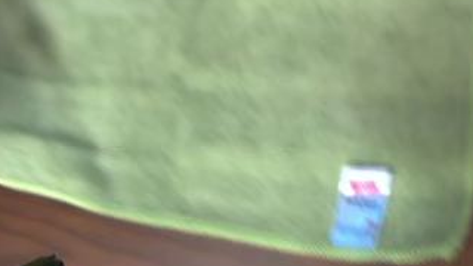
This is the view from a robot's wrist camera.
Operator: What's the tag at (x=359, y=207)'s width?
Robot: Roughly 2.3 cm.
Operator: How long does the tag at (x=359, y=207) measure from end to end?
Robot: Roughly 3.7 cm.
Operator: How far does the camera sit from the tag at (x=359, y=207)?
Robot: Roughly 21.7 cm.
